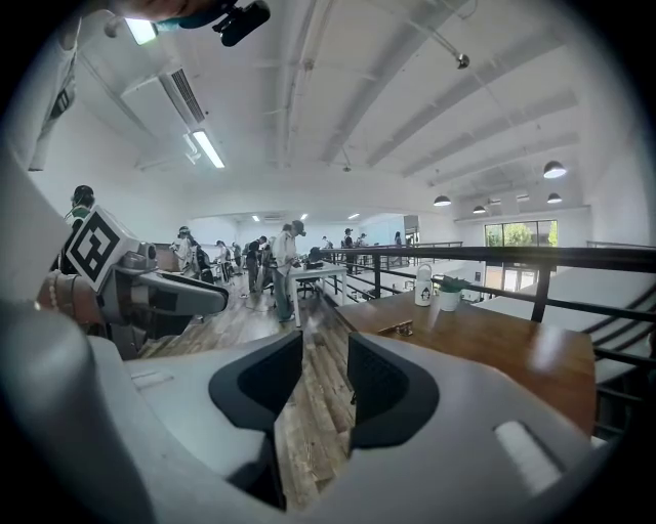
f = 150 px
lens-to-point <312, 285> distance - 3.59 meters
closest between point <427, 162> and point <306, 300> - point <306, 300>
which nearer point <448, 329> or point <224, 158> - point <448, 329>
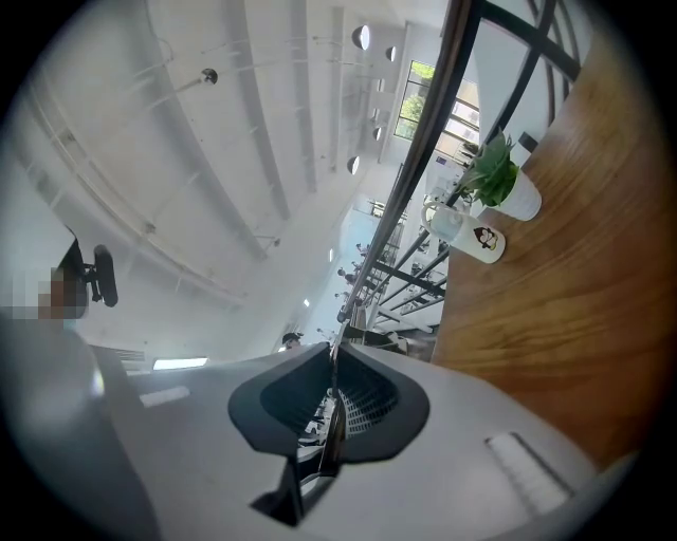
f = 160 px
lens-to-point <424, 352> distance - 1.49 meters
closest between point <427, 337> and point <195, 282> - point <427, 337>
which nearer point <255, 250> or point <438, 212> - point <438, 212>
